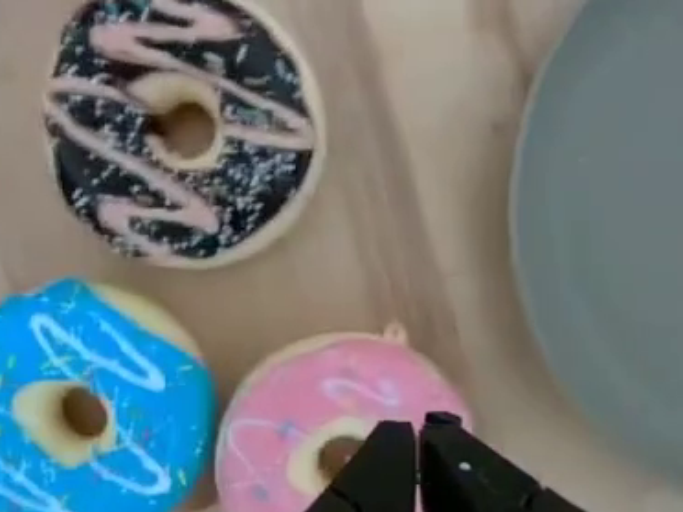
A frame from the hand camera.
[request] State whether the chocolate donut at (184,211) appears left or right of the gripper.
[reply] left
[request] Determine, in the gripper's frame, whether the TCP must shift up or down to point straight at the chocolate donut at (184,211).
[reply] up
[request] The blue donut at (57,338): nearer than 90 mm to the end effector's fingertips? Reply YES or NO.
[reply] NO
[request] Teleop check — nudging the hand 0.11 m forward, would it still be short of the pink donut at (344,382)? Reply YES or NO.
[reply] NO
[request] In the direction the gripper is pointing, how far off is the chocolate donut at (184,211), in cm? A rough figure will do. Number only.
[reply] 8
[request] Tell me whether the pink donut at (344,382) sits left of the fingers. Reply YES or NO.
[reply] YES
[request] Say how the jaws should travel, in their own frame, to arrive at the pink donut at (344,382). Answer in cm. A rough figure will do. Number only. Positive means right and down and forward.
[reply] -1, 2, 7
